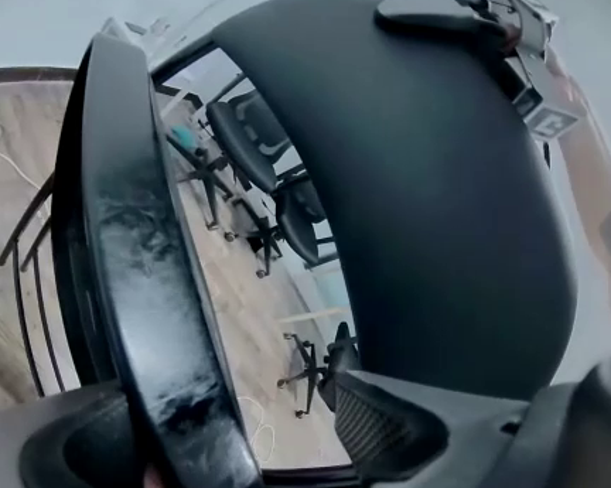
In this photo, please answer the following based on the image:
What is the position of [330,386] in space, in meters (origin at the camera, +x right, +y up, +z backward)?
(0.204, -0.909, -1.223)

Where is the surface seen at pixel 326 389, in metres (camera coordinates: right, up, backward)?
(0.181, -0.945, -1.237)

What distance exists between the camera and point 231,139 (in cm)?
89.8

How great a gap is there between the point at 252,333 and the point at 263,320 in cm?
18.7

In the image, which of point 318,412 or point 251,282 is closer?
point 251,282

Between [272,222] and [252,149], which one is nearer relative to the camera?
[252,149]

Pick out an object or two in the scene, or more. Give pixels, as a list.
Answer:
- padded panel (143, 297)

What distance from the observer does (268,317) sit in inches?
60.49

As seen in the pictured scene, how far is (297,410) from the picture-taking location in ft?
4.691

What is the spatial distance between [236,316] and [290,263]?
110.5cm

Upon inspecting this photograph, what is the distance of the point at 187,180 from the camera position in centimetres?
111.2

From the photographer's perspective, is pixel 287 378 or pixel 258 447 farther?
pixel 287 378

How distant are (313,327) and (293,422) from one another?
1.099 meters

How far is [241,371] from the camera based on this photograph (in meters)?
1.051

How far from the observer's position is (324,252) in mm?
2473

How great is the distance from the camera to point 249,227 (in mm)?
1736

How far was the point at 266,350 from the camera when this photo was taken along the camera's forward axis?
1.358m

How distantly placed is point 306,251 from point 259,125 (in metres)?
0.908
